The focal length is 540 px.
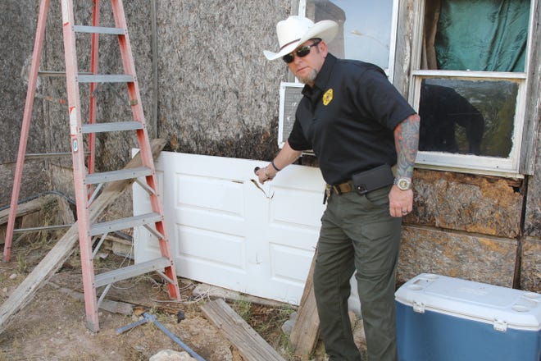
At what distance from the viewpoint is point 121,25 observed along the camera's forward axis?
3961 millimetres

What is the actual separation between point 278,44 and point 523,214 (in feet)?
6.38

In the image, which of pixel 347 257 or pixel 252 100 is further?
pixel 252 100

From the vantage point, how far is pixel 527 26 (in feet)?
10.1

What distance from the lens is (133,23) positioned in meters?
4.59

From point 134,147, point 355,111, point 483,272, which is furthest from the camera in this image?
point 134,147

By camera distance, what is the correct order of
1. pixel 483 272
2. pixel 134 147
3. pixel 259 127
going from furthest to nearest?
pixel 134 147 > pixel 259 127 > pixel 483 272

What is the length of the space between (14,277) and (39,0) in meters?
2.84

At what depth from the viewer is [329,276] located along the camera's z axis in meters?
3.07

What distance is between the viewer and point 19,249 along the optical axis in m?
5.31

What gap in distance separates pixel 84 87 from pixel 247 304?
2611 millimetres

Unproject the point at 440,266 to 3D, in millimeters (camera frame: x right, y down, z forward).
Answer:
(1052, 530, 3365)

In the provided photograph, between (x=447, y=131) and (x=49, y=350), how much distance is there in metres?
2.90

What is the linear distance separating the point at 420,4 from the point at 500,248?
4.97ft

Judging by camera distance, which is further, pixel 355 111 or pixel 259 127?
pixel 259 127

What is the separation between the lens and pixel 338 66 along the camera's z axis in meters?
2.82

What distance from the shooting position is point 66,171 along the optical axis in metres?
5.73

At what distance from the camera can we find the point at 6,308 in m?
3.61

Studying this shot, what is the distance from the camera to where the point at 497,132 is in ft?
10.4

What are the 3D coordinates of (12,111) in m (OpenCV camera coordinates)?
(-2.65, -0.70, 5.59)

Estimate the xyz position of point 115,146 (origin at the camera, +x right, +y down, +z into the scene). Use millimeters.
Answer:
(-1421, -311, 4980)

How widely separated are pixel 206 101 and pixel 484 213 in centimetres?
224

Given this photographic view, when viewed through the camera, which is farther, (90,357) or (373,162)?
(90,357)
